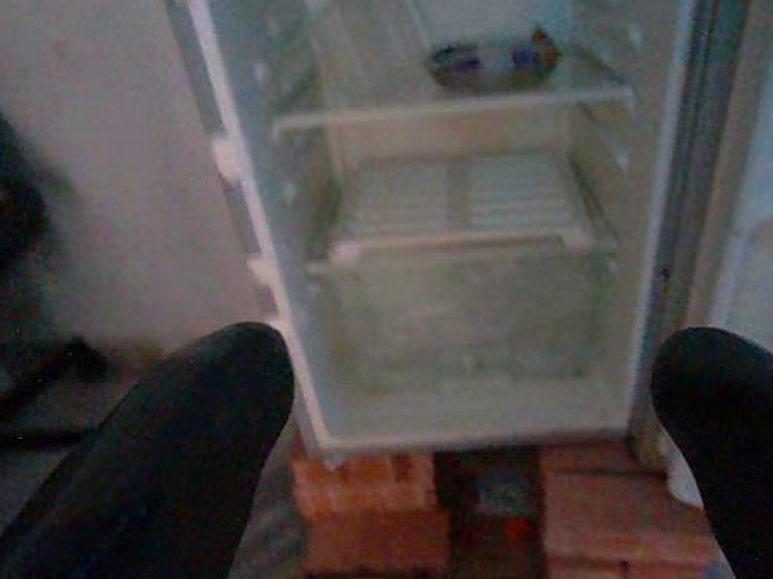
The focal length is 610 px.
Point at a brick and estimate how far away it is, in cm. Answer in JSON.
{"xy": [345, 545], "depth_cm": 86.7}
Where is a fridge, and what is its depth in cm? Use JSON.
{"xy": [476, 260], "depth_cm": 74.0}
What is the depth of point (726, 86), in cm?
45.2
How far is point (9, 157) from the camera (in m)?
1.032
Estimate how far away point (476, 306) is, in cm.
79.2
